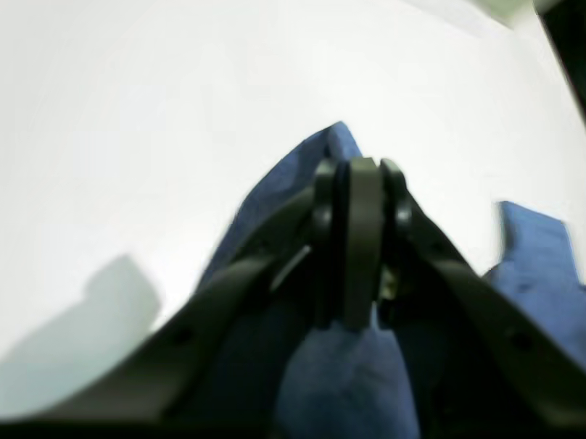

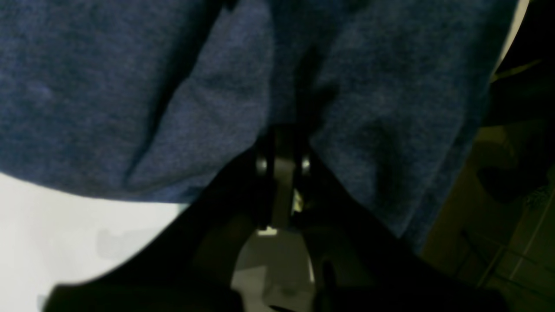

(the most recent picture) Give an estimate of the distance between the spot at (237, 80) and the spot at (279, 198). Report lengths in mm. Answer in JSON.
{"answer_mm": 51}

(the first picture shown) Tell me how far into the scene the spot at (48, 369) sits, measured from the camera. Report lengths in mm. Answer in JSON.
{"answer_mm": 193}

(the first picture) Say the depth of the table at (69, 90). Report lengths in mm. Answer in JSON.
{"answer_mm": 240}

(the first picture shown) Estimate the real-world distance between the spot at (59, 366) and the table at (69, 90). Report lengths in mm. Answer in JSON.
{"answer_mm": 146}

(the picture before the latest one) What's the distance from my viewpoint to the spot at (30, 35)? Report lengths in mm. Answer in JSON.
{"answer_mm": 241}

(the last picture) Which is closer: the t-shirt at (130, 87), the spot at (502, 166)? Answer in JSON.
{"answer": "t-shirt at (130, 87)"}

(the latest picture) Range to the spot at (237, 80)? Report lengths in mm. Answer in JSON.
{"answer_mm": 97}

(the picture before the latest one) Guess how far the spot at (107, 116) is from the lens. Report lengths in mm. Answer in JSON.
{"answer_mm": 246}

